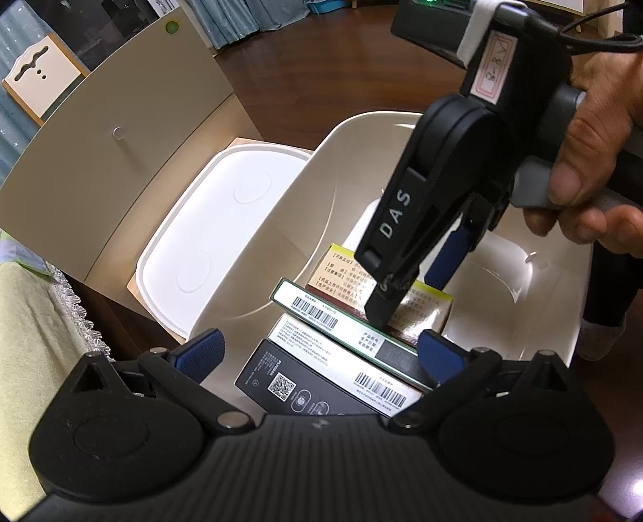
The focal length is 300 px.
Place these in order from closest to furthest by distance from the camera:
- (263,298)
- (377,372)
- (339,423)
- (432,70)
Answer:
(339,423), (377,372), (263,298), (432,70)

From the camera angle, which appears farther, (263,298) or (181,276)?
(181,276)

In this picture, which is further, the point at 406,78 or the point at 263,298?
the point at 406,78

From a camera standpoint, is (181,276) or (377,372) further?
(181,276)

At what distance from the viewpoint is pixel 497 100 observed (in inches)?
3.25

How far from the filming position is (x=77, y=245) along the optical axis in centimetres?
32.2

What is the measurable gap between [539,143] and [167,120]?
1.522ft

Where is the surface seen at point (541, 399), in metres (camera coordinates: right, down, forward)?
(0.055, 0.034, 0.055)

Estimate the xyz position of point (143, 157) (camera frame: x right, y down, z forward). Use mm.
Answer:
(-265, -155, 371)

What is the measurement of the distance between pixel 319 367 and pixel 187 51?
475 mm

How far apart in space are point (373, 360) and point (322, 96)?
4.912ft

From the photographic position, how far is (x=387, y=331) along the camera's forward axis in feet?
0.62

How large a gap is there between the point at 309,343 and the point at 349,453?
15.7 cm

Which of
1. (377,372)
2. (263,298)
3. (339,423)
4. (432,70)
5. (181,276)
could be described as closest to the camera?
(339,423)

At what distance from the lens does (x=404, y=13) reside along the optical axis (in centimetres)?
9.9

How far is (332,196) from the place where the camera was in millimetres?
278

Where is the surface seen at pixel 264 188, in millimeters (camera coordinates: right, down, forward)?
(-82, -104, 411)

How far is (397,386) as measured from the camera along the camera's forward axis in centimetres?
17.4

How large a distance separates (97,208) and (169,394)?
398 mm

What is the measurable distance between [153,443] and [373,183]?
303 millimetres

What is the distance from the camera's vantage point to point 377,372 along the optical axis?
182 mm

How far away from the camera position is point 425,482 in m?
0.04

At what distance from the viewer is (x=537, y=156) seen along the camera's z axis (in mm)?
100
